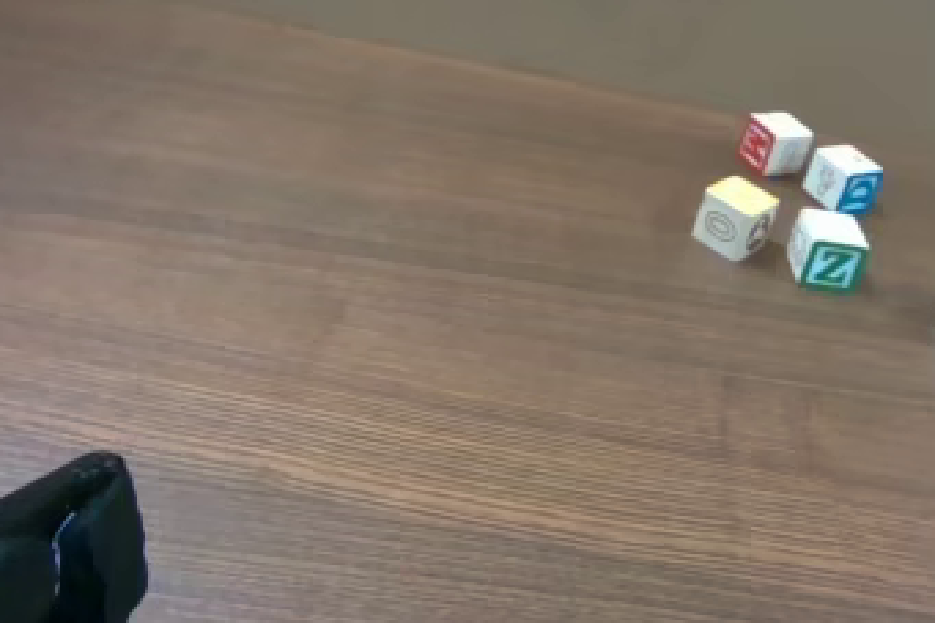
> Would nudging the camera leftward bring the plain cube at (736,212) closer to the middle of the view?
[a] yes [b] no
[b]
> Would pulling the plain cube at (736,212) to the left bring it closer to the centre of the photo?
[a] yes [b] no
[a]
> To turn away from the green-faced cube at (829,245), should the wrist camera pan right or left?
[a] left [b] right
[a]
